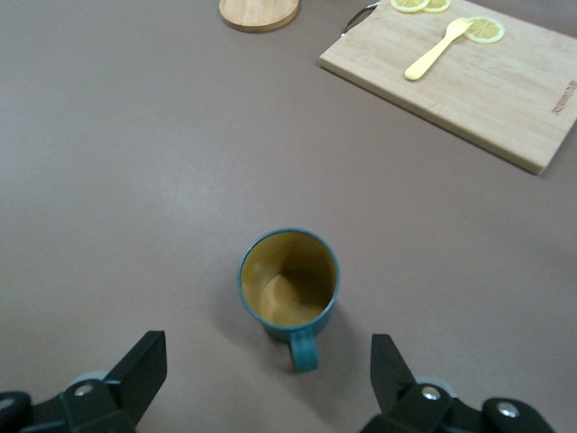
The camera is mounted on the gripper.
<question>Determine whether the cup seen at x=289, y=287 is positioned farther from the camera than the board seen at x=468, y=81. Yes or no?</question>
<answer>No.</answer>
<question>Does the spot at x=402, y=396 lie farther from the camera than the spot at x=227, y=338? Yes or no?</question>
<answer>No.</answer>
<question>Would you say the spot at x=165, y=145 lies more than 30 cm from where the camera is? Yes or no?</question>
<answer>Yes.</answer>
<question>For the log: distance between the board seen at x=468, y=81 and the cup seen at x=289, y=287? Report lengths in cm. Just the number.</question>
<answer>36.7</answer>
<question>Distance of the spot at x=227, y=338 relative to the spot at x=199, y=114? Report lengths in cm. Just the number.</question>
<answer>31.3</answer>
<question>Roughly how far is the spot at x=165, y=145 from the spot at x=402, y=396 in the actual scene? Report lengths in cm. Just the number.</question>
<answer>44.4</answer>
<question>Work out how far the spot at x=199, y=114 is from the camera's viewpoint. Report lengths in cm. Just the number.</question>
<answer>49.5</answer>
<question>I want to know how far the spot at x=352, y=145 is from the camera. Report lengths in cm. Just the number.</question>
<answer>45.2</answer>
